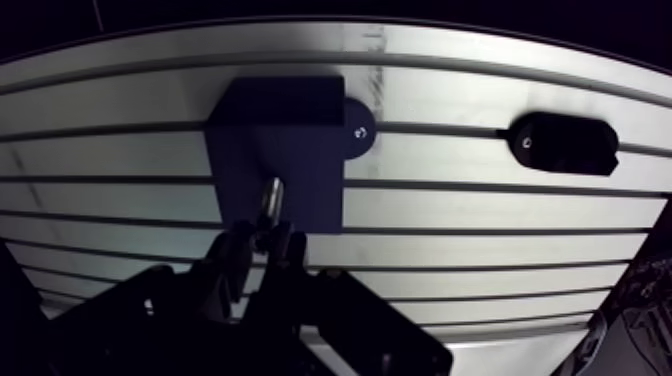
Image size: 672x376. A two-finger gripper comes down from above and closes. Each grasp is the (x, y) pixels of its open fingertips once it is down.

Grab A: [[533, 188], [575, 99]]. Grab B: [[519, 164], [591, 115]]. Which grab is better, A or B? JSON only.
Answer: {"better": "A", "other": "slips"}

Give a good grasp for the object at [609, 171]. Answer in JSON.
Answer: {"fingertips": [[570, 175], [573, 103]]}

